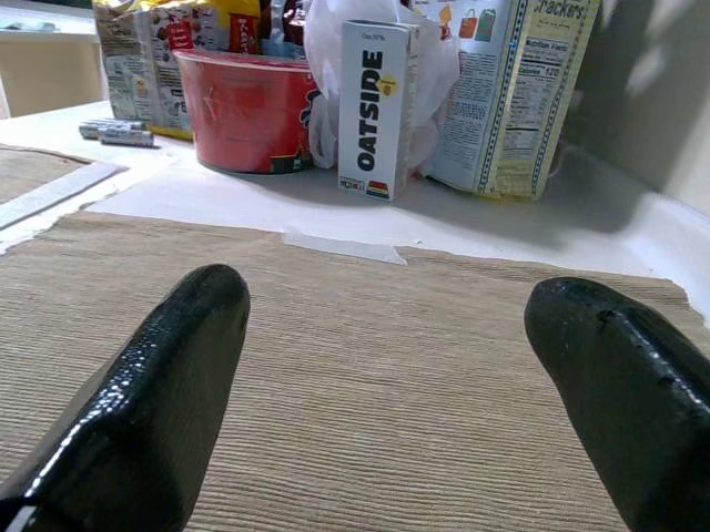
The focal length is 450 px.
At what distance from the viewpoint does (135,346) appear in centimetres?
6.4

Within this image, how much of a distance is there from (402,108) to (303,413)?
0.219 metres

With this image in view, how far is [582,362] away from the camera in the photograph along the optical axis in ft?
0.268

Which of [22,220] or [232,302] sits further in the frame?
[22,220]

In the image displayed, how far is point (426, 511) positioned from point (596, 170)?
1.127 feet

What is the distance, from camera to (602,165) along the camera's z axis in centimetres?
36.0

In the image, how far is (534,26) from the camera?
29.1 cm

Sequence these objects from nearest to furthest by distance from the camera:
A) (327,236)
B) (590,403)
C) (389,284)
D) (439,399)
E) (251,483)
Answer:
(590,403), (251,483), (439,399), (389,284), (327,236)

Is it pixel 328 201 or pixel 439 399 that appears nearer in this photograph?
pixel 439 399

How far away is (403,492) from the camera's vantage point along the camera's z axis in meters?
0.114

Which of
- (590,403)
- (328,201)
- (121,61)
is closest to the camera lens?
(590,403)

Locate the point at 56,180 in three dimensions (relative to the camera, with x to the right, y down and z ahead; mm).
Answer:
(-200, -54, 298)

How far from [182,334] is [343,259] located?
0.167 m

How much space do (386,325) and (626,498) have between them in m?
0.116

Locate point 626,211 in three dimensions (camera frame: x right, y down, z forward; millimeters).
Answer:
(188, -35, 309)

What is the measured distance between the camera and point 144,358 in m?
0.062

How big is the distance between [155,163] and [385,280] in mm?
245

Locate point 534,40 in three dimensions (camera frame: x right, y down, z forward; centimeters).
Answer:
(11.9, -14.6, 29.5)

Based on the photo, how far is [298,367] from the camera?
0.153m

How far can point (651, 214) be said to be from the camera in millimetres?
286

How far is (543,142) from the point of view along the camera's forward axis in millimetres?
336

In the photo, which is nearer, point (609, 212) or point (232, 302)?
point (232, 302)

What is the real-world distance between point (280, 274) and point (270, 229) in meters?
0.056
